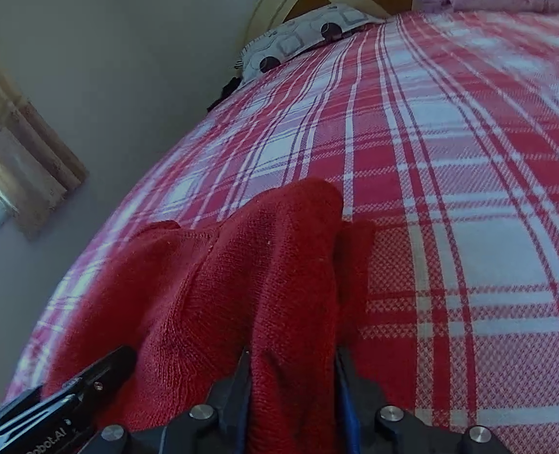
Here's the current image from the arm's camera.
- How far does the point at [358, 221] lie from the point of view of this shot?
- 0.172 m
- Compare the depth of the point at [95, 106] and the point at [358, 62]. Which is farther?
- The point at [95, 106]
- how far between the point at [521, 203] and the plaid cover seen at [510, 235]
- 0.026 m
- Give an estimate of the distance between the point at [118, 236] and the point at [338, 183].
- 0.378 m
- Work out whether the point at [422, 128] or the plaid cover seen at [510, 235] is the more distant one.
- The point at [422, 128]
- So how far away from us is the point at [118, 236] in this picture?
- 0.438 m
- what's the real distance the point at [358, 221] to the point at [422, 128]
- 0.119 m
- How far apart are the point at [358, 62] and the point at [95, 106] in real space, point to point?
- 1.387 m
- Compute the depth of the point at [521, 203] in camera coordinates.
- 0.124 m
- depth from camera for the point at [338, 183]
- 0.216 m
